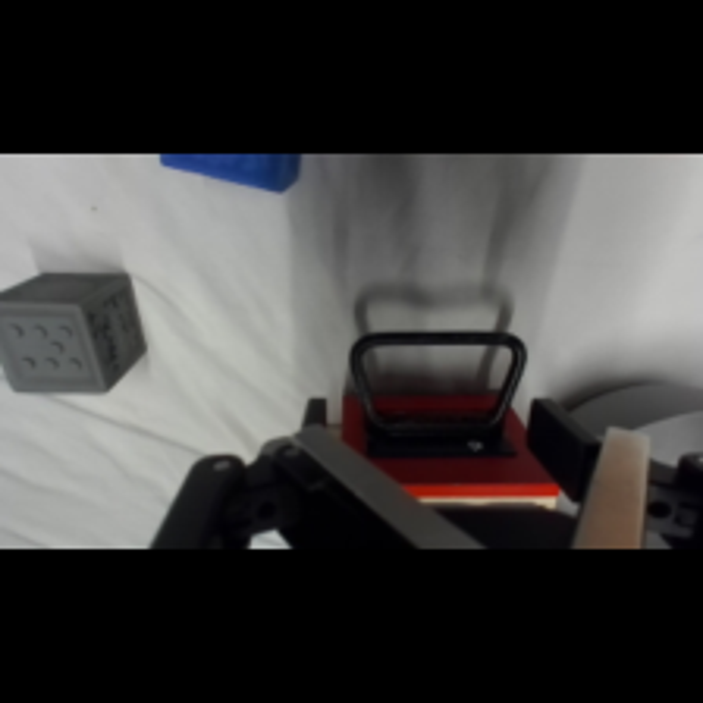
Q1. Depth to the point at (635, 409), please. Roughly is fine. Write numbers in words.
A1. Twenty-five centimetres

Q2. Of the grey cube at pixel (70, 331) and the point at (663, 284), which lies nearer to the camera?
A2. The grey cube at pixel (70, 331)

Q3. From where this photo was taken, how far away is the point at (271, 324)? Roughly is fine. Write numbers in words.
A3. Twenty-five centimetres

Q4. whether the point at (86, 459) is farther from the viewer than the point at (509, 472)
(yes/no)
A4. Yes

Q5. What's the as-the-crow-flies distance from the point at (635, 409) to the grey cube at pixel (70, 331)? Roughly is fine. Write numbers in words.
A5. Thirty-four centimetres

